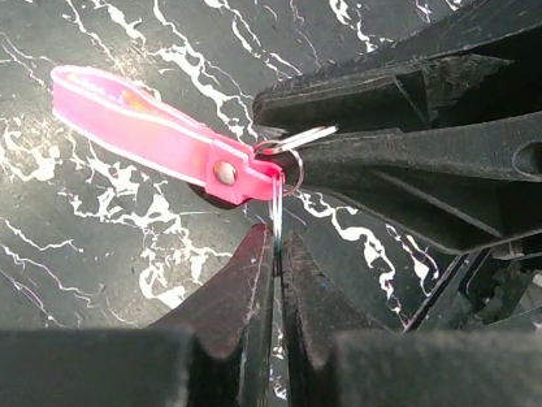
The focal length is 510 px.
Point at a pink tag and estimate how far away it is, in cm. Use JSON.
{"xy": [157, 122], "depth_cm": 14.1}
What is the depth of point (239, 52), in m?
0.415
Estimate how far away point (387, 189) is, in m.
0.160
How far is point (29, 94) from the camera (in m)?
0.342
